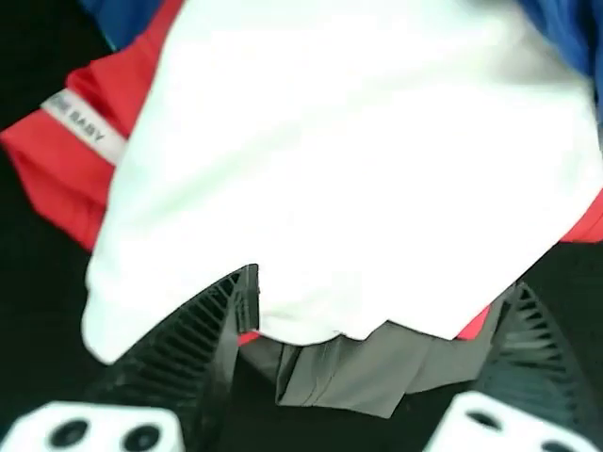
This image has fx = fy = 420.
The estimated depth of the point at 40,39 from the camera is twenty-two centimetres.
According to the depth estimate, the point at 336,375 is twenty-two centimetres from the camera.
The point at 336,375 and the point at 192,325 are thirteen centimetres apart.
